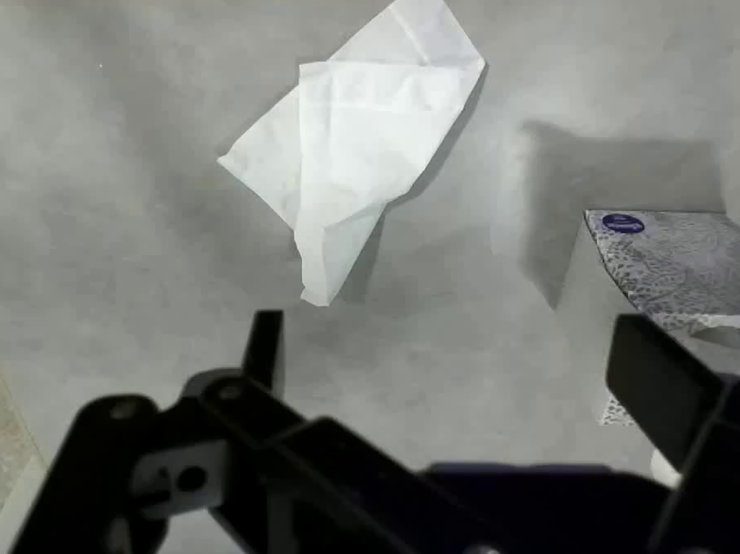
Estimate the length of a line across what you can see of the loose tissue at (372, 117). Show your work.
Real span ≈ 20.5 cm
Edges: (284, 220), (457, 21)
Span in pixels = √((457 − 284)² + (220 − 21)²) = 264 px
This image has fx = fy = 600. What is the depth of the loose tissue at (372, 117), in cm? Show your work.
Depth = focal length × real span ÷ span in pixels = 600 × 20.5 ÷ 264 = 46.6 cm
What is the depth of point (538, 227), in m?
0.513
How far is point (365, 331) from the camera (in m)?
0.595
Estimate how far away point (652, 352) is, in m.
0.138
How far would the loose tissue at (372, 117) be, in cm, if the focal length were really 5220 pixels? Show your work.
Depth = focal length × real span ÷ span in pixels = 5220 × 20.5 ÷ 264 = 405.3 cm
